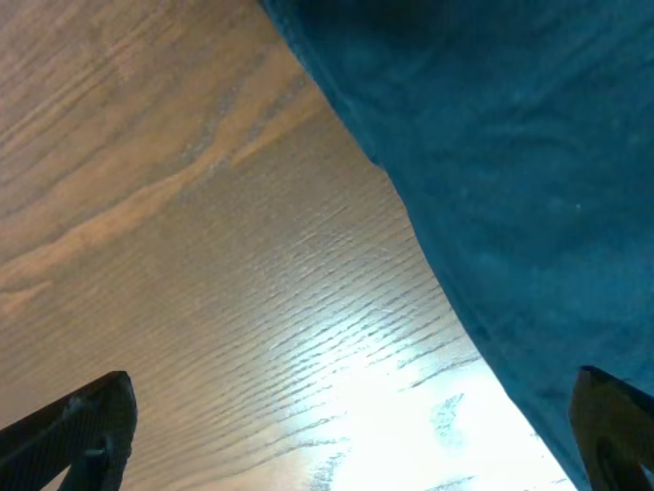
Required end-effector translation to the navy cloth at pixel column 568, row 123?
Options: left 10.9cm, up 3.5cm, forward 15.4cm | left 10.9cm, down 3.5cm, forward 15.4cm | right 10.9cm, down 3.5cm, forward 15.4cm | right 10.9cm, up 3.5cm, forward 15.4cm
right 10.9cm, up 3.5cm, forward 15.4cm
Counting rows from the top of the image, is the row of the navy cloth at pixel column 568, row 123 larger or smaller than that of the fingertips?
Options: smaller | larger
smaller
